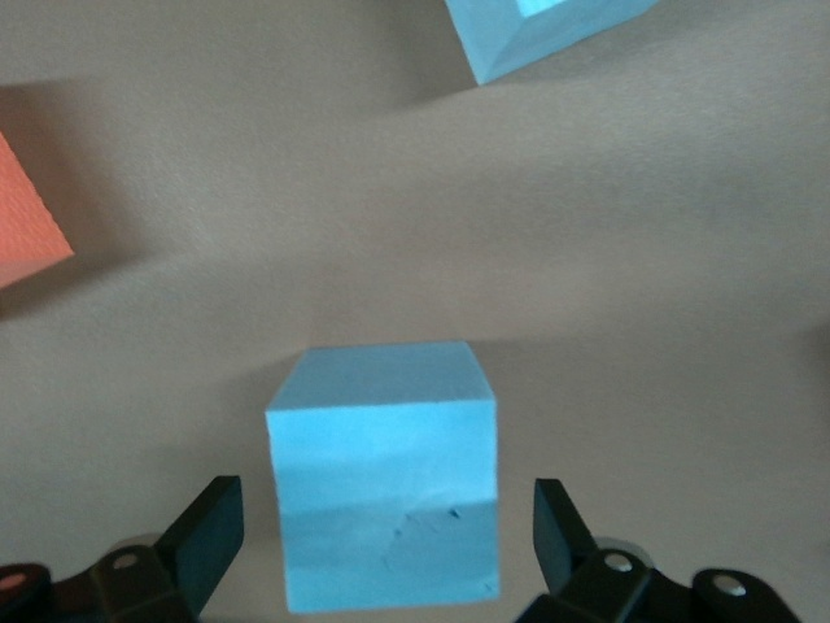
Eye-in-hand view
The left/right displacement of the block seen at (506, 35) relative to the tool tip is 3.2cm right.
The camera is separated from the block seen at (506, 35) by 12.3cm.
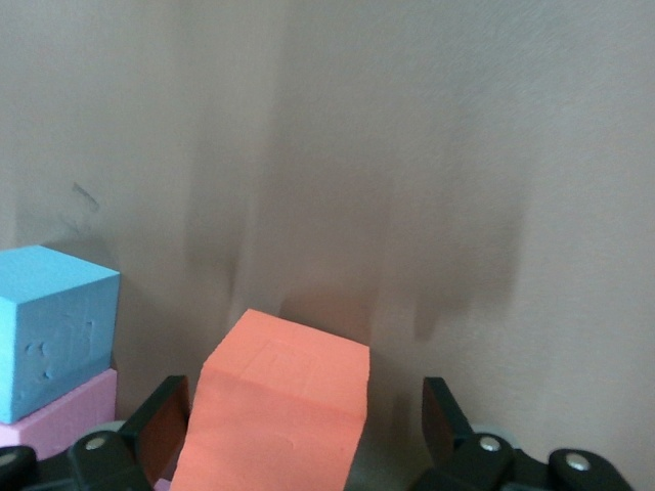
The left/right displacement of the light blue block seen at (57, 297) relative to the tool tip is 11.8cm left.
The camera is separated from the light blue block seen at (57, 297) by 18.6cm.
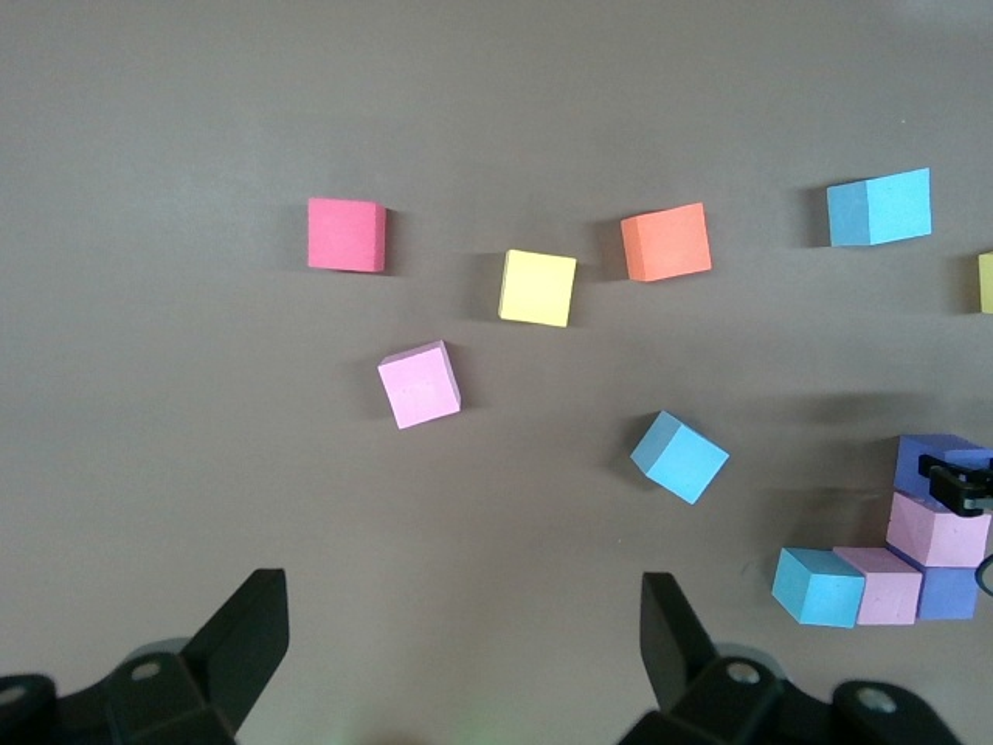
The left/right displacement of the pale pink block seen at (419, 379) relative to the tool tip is 6.5cm left.
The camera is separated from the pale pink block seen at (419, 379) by 55.4cm.
